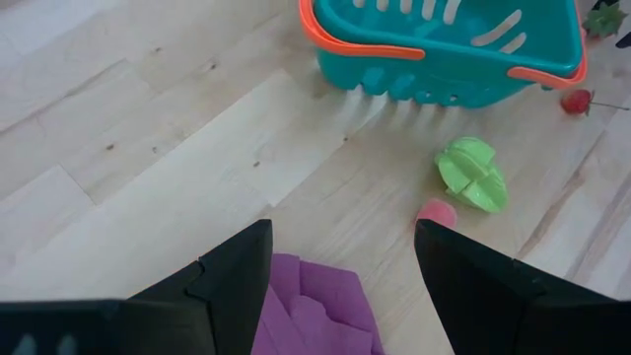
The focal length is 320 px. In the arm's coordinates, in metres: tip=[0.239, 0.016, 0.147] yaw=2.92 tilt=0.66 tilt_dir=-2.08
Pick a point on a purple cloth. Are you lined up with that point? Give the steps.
Purple cloth: at (316, 321)
Going straight down, the gripper lands at: (292, 255)
Offset right in the picture ≈ 0.010 m
Offset up in the picture ≈ -0.042 m
Picture right, in the arm's axes = (cos(yaw), sin(yaw)) = (cos(2.92), sin(2.92)) = (-0.976, 0.220)
Picture up, in the arm's axes = (-sin(yaw), cos(yaw)) = (-0.220, -0.976)
Move = offset right × picture right + offset up × picture up = 0.010 × (-0.976, 0.220) + (-0.042) × (-0.220, -0.976) = (-0.001, 0.043) m
Target = tip + move = (0.239, 0.016) + (-0.001, 0.043) = (0.238, 0.059) m
Length of the move = √((-0.001)² + 0.043²) = 0.043 m
Lined up (within 0.02 m)? 0.043 ≥ 0.02, so no
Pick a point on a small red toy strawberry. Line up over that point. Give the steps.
Small red toy strawberry: at (577, 102)
Going straight down, the gripper lands at: (292, 255)
Offset right in the picture ≈ 0.308 m
Offset up in the picture ≈ 0.163 m
Picture right, in the arm's axes = (cos(yaw), sin(yaw)) = (cos(2.92), sin(2.92)) = (-0.976, 0.220)
Picture up, in the arm's axes = (-sin(yaw), cos(yaw)) = (-0.220, -0.976)
Move = offset right × picture right + offset up × picture up = 0.308 × (-0.976, 0.220) + 0.163 × (-0.220, -0.976) = (-0.336, -0.091) m
Target = tip + move = (0.239, 0.016) + (-0.336, -0.091) = (-0.097, -0.075) m
Length of the move = √((-0.336)² + (-0.091)²) = 0.348 m
Lined up to begin with (within 0.02 m)? 0.348 ≥ 0.02, so no
